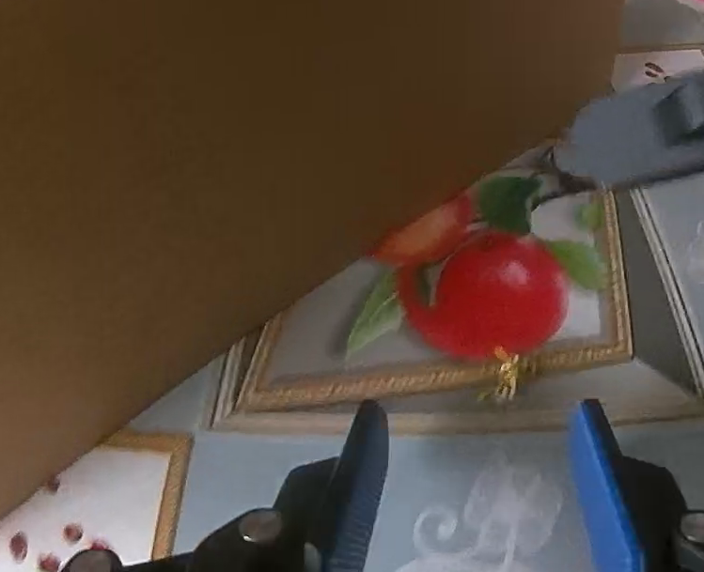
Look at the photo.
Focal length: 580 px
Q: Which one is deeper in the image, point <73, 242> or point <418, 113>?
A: For point <418, 113> versus point <73, 242>, the deeper object is point <418, 113>.
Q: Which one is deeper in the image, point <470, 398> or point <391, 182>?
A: For point <391, 182> versus point <470, 398>, the deeper object is point <391, 182>.
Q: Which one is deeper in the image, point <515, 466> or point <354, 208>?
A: For point <354, 208> versus point <515, 466>, the deeper object is point <354, 208>.
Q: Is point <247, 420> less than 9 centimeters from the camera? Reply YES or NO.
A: NO
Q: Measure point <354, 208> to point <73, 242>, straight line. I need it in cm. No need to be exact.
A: The straight-line distance between point <354, 208> and point <73, 242> is 8 centimeters.
